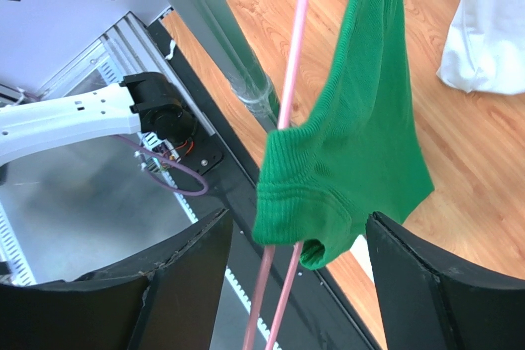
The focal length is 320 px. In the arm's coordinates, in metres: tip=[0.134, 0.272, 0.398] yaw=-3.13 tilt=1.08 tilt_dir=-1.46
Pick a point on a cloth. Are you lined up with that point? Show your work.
Cloth: at (524, 46)
Spot straight below the gripper: (296, 214)
Error right in the picture: about 0.249 m
Error up in the picture: about 0.236 m
Picture right, in the arm's axes = (cos(yaw), sin(yaw)) = (cos(-3.13), sin(-3.13)) = (-1.000, -0.012)
Picture up, in the arm's axes = (-sin(yaw), cos(yaw)) = (0.012, -1.000)
Move = error right * picture right + error up * picture up = 0.249 * (-1.000, -0.012) + 0.236 * (0.012, -1.000) = (-0.246, -0.239) m
Target = tip + move = (0.134, 0.272) + (-0.246, -0.239) = (-0.112, 0.033) m
Distance to move = sqrt((-0.246)^2 + (-0.239)^2) = 0.343 m
Lined up (within 0.02 m)? 0.343 >= 0.02, so no
